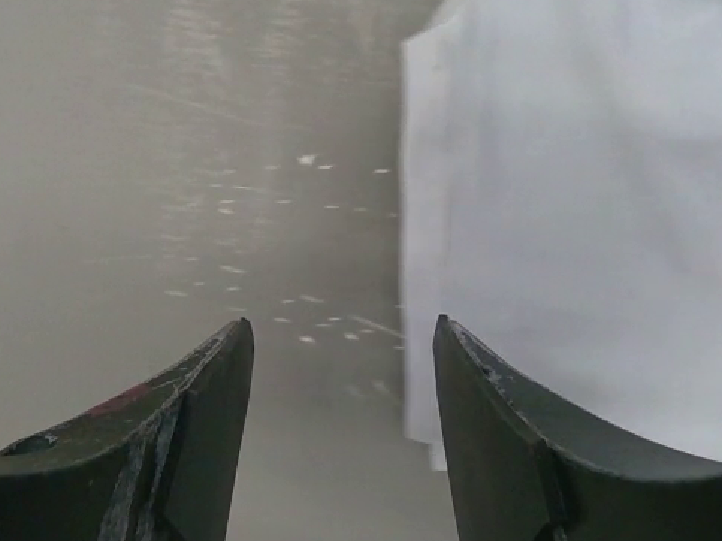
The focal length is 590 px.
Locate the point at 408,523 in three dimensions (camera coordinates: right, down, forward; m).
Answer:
(0.017, 0.088, 0.205)

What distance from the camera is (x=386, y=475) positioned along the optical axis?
0.200 meters

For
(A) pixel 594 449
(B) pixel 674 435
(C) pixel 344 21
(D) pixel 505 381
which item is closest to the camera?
(A) pixel 594 449

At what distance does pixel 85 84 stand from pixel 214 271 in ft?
0.217

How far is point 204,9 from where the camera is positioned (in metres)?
0.161

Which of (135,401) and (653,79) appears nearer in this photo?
(135,401)

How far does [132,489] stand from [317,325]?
0.393 feet

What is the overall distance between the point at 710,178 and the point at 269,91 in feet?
0.428

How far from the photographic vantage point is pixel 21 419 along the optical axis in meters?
0.199

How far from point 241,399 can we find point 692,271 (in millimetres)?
138

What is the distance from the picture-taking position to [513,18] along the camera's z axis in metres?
0.159

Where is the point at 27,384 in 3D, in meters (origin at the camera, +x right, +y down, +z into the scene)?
(-0.112, 0.038, 0.195)

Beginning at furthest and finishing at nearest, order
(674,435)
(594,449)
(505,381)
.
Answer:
(674,435) > (505,381) > (594,449)

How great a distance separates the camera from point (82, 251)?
18.2cm

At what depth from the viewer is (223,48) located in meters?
0.164

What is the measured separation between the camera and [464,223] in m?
0.176

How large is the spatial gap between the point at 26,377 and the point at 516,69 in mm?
184

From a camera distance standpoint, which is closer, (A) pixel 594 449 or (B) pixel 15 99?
(A) pixel 594 449

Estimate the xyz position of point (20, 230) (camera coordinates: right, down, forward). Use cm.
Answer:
(-10.6, -1.2, 18.0)

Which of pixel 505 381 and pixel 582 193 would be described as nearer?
pixel 505 381

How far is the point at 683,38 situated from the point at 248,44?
0.121 m

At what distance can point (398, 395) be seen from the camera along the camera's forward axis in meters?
0.192

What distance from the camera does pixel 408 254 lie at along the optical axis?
179 mm
